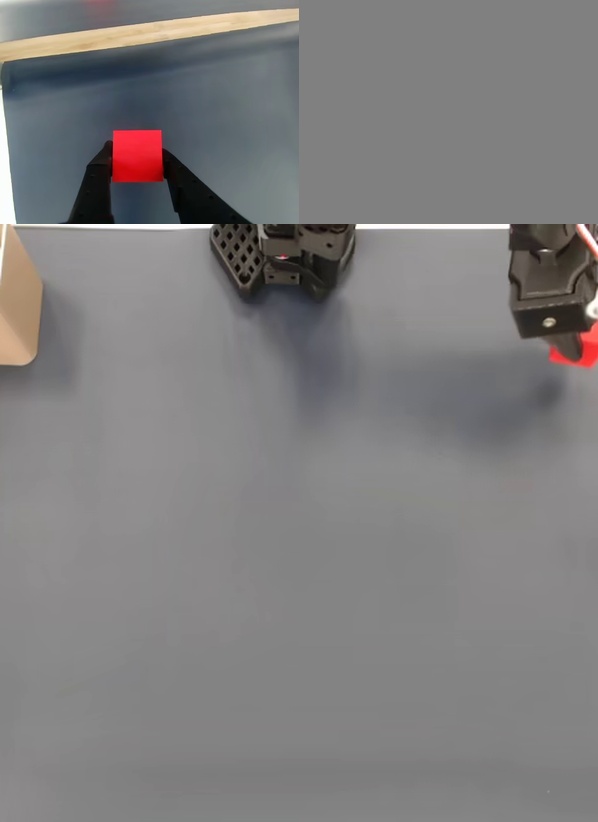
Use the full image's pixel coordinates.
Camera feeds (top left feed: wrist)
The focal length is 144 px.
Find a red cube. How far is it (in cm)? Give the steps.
Position in the image: (138, 156)
Edges: (138, 130), (138, 181)
Span in pixels = 181 − 130 = 51 px
Real span ≈ 3.8 cm
Distance from the camera = focal length × real span / span in pixels = 144 × 3.8 / 51 = 10.7 cm
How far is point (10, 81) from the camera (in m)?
0.150
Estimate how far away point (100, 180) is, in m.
0.086
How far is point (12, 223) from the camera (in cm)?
12.8
